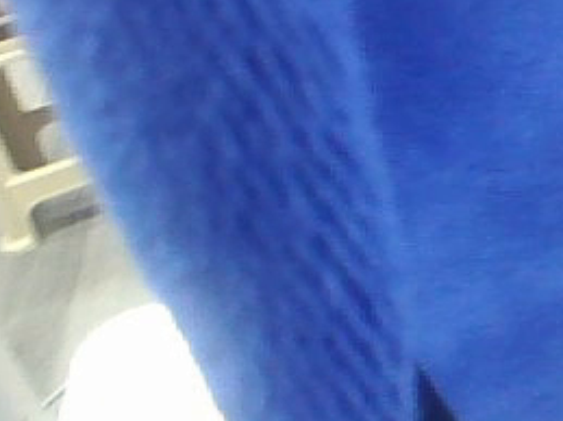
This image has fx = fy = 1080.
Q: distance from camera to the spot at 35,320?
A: As far as I can tell, the spot at 35,320 is 2.10 m from the camera.
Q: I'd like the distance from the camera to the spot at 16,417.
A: The estimated depth of the spot at 16,417 from the camera is 1.45 m.
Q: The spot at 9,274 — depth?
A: The depth of the spot at 9,274 is 2.28 m.
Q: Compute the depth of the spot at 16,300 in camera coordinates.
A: Along the camera's viewing axis, the spot at 16,300 is 2.18 m out.
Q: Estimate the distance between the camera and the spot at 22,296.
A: The camera is separated from the spot at 22,296 by 2.19 m.
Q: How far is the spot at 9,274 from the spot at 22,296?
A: The distance of the spot at 9,274 from the spot at 22,296 is about 0.11 m.
